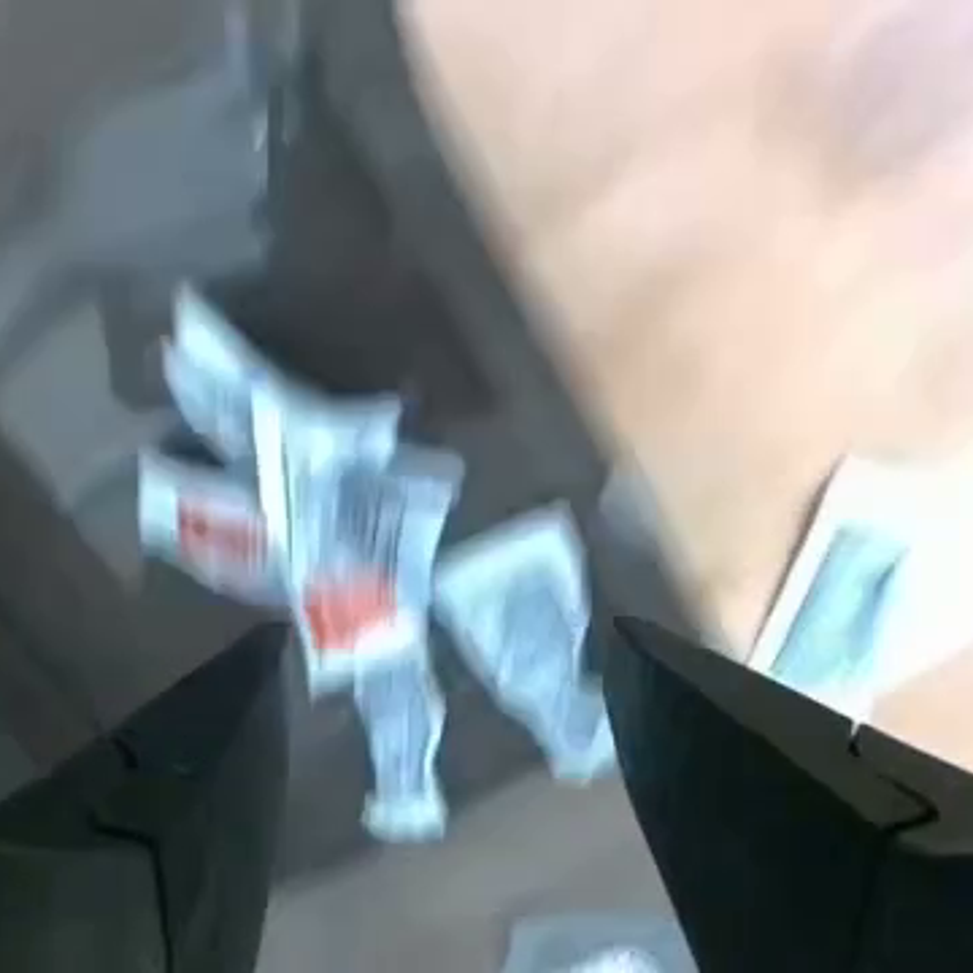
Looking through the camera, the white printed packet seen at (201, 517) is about 18 centimetres away.
